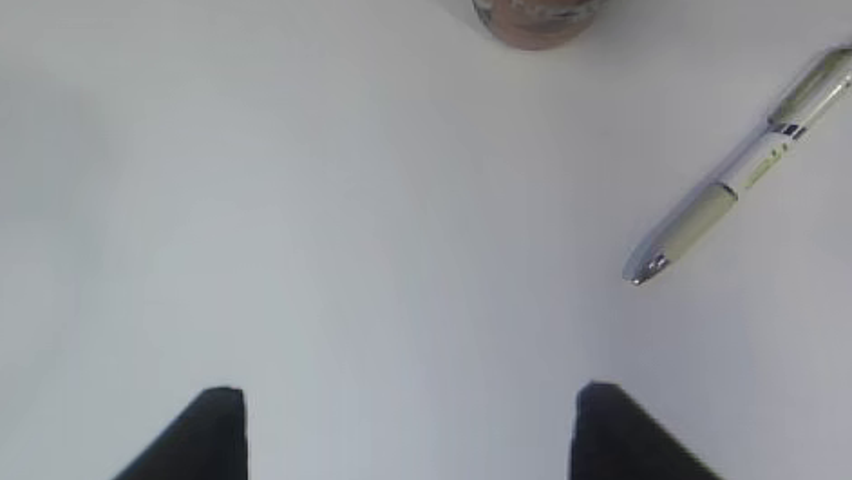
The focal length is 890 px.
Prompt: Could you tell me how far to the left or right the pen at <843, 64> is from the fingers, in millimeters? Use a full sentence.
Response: To be in line with the pen at <843, 64>, the fingertips should slide 185 mm to the right.

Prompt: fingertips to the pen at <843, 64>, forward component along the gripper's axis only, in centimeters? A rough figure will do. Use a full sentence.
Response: Along the gripper's pointing direction, the pen at <843, 64> lies ahead of the fingertips by 27 cm.

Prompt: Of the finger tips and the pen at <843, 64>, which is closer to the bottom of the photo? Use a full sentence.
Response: The finger tips are nearer the bottom of the photo than the pen at <843, 64>.

